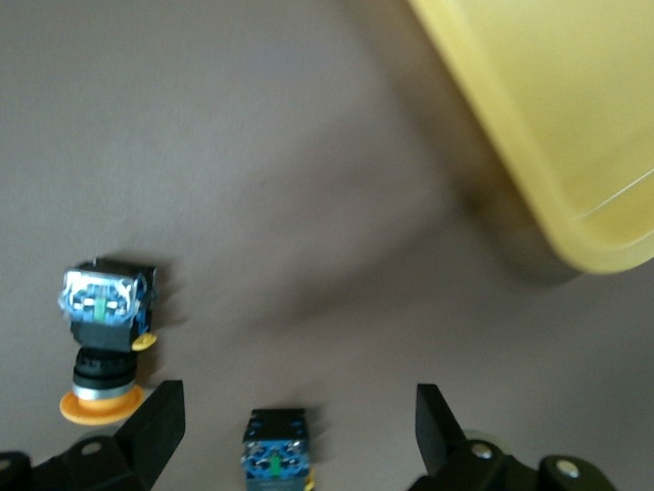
Query: in gripper-cam coordinates, is the shallow yellow plastic tray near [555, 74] an up move or a down move?
Result: up
Query: The shallow yellow plastic tray: left or right of the hand?
Result: right
Query: How far forward of the tool tip is the shallow yellow plastic tray, along the tool axis?
Result: 2.2 inches
